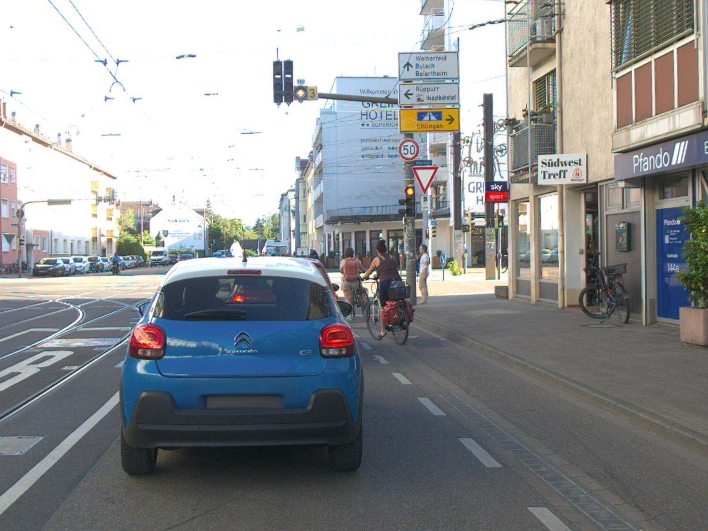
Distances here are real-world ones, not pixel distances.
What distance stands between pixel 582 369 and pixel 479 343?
3.46 metres

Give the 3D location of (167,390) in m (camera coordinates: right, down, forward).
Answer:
(-1.20, 0.77, 5.43)

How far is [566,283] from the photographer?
62.7ft

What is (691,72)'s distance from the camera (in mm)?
12249

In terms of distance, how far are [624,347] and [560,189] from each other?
7802 millimetres

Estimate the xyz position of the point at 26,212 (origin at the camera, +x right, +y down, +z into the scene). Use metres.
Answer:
(-29.34, -4.54, 74.76)

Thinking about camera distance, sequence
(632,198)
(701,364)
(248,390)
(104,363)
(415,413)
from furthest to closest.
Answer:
(632,198)
(104,363)
(701,364)
(415,413)
(248,390)

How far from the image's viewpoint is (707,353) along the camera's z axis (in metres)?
10.8

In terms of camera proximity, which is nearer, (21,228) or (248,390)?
(248,390)

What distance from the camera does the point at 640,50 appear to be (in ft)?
45.6

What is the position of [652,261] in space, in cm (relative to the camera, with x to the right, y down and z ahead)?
(524, -7, 1491)

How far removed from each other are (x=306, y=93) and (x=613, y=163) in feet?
30.7

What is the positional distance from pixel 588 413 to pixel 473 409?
1.17 meters

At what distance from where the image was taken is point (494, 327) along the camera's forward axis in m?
15.6

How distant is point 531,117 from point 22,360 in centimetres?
1227

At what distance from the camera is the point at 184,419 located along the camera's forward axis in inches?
213

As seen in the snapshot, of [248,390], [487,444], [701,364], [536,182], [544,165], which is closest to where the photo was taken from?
[248,390]

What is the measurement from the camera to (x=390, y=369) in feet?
37.5

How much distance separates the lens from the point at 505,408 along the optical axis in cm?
861

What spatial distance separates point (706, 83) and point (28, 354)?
10599 millimetres

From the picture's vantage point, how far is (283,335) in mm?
5583

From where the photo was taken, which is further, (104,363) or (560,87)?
(560,87)

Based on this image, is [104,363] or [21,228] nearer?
[104,363]
